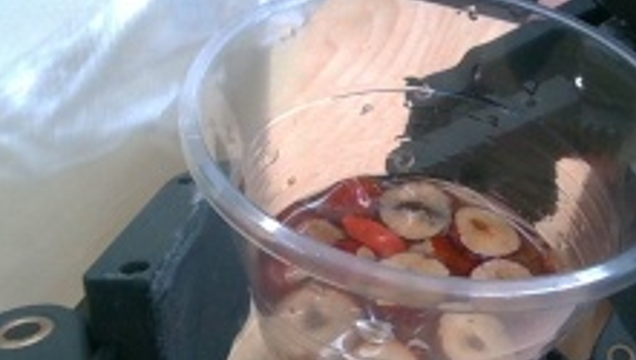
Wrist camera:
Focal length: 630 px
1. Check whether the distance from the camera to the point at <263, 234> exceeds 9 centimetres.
No.
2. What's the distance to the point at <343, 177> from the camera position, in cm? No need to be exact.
12 centimetres from the camera.
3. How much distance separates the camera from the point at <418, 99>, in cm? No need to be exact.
Roughly 11 centimetres.
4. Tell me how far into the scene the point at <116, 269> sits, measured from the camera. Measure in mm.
Close to 73 millimetres.
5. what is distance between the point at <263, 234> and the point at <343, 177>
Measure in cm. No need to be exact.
5 centimetres
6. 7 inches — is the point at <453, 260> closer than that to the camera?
Yes.
